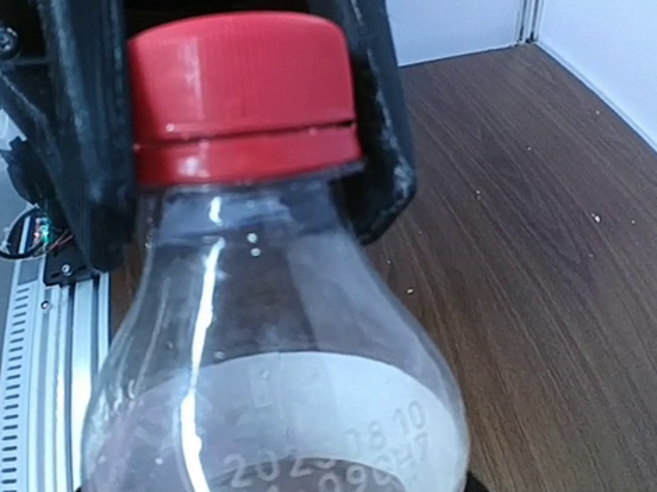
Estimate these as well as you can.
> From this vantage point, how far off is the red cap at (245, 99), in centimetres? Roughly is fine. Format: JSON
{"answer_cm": 5}
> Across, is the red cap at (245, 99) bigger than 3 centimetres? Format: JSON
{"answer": false}
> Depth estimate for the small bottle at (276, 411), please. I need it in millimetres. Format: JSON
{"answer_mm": 53}
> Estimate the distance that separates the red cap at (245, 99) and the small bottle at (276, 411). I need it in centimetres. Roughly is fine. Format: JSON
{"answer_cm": 4}
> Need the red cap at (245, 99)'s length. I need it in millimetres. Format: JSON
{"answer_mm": 26}
